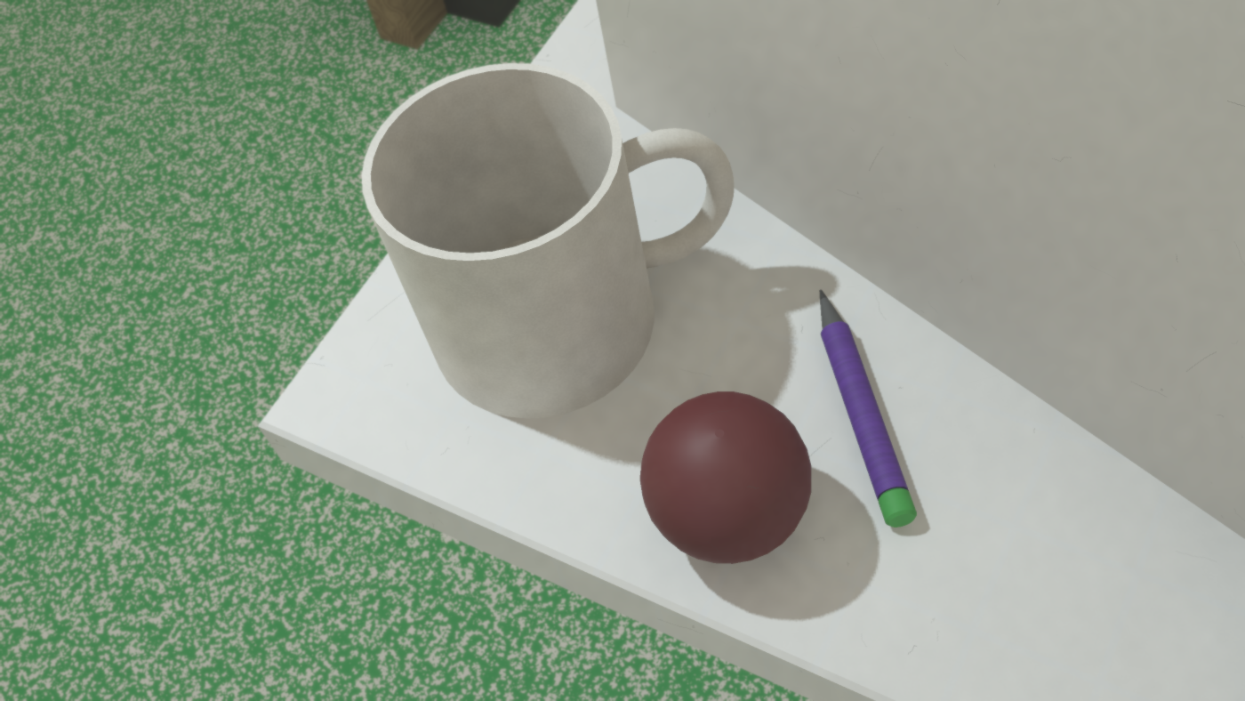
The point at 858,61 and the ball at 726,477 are 5 inches apart.
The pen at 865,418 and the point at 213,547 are 38 inches apart.
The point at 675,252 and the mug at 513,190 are 3 inches apart.
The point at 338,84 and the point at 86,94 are 13 inches apart.
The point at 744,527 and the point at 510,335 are 4 inches apart.
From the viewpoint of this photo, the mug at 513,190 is 20 inches away.
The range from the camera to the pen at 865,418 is 18 inches.
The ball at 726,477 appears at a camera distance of 15 inches.
